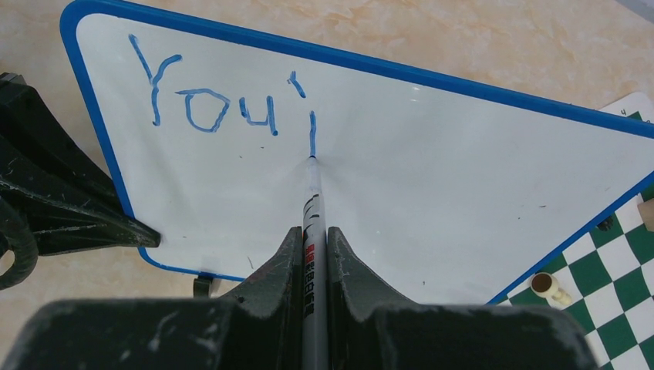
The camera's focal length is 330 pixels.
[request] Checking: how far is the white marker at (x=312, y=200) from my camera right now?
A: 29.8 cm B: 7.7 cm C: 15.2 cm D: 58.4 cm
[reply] C
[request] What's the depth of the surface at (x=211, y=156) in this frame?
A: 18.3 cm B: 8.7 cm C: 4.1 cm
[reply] A
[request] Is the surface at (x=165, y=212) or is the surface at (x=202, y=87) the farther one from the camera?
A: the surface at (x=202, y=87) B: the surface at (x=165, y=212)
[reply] B
